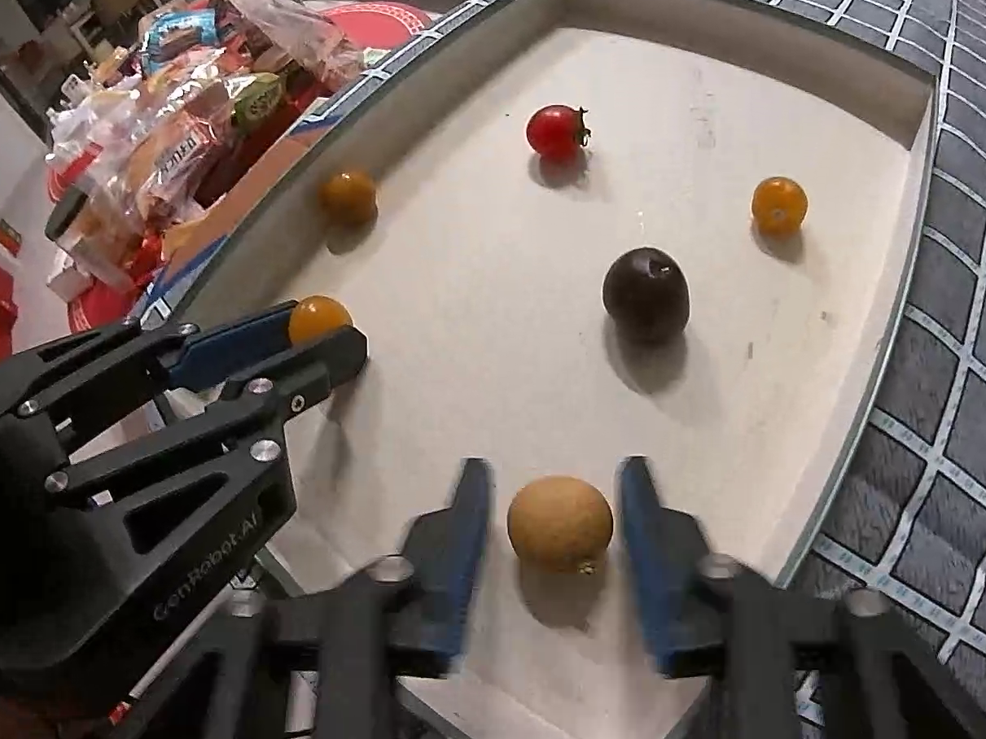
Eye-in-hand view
In a depth map from this camera where larger values mean farther, would the red tomato @ [557, 132] have a smaller value than the tan round fruit @ [557, 522]?
[A] yes
[B] no
[B]
With fake shallow focus locked on the nearest part of the scene, which of the red tomato @ [557, 132] or the tan round fruit @ [557, 522] would look crisper?
[A] the red tomato
[B] the tan round fruit
[B]
To look directly at the dark fruit @ [647, 297], should a person facing the camera head-on turn left or right?
[A] left
[B] right
[A]
Suppose the robot wants the dark fruit @ [647, 297] dead centre in its view. Should it rotate the camera left or right?
[A] right
[B] left
[A]
